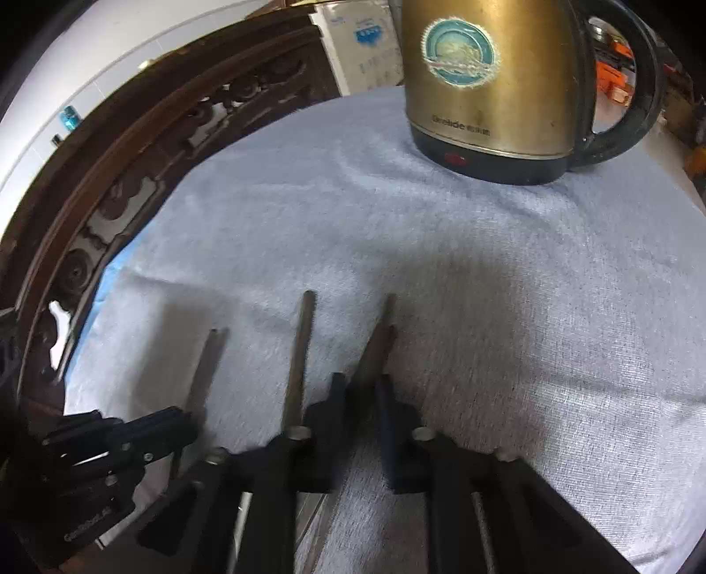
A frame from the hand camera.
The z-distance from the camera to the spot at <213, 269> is 19.9 cm.
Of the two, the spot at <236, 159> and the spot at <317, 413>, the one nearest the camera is the spot at <317, 413>.
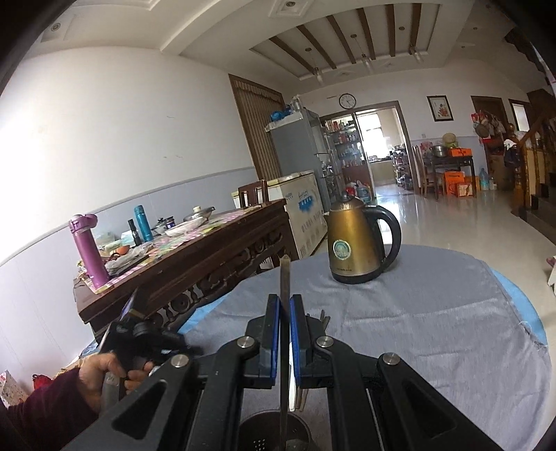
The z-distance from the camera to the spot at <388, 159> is 411.1 cm.
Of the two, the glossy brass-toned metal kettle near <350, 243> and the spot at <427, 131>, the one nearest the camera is the glossy brass-toned metal kettle near <350, 243>.
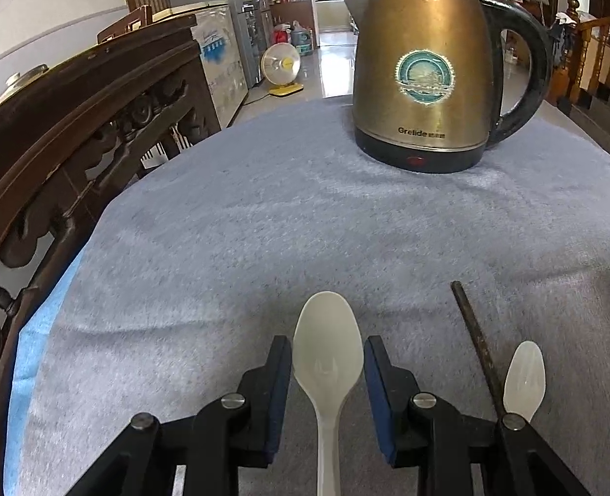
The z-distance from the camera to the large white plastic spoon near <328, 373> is 11.4 cm.
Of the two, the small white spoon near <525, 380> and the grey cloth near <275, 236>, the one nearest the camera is the small white spoon.
